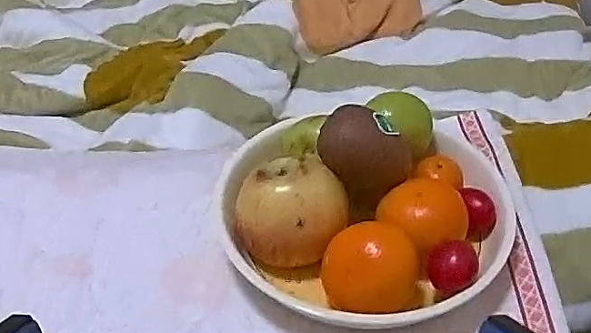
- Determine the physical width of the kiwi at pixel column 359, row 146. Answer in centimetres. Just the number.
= 6.2
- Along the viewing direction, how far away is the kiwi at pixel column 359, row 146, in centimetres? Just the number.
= 42.6
